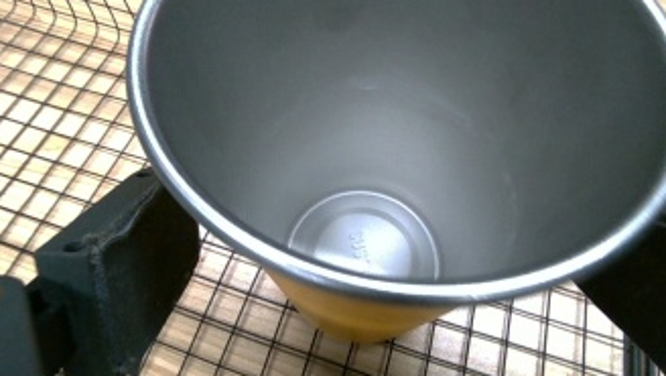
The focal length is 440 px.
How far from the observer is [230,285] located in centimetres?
16.5

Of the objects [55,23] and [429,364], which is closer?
[429,364]

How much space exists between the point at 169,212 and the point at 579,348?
14.8 centimetres

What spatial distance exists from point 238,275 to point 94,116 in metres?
0.104

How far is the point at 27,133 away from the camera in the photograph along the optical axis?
19.9cm

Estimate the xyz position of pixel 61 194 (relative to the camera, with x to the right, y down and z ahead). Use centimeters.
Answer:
(-11.2, 0.2, 18.4)

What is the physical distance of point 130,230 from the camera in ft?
0.219

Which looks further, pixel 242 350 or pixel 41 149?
pixel 41 149

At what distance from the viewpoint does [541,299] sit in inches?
6.40

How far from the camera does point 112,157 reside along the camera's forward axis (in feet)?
0.632

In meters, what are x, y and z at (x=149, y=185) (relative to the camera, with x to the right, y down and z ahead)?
(-0.031, 0.000, 0.075)

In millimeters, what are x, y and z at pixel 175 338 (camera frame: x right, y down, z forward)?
(-55, 52, 157)

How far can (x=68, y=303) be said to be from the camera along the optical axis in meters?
0.062

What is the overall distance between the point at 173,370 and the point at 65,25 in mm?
188

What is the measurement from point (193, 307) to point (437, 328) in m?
0.088

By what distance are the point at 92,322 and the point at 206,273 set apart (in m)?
0.106

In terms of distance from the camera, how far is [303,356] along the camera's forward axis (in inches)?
6.07

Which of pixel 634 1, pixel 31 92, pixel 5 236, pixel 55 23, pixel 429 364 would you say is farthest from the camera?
pixel 55 23

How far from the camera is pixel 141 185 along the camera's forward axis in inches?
2.96

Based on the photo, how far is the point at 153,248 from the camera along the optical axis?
7.4 cm

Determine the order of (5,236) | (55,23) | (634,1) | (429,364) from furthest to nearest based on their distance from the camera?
(55,23) > (5,236) > (429,364) > (634,1)

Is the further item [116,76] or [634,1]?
[116,76]

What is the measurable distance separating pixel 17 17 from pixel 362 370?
249 mm
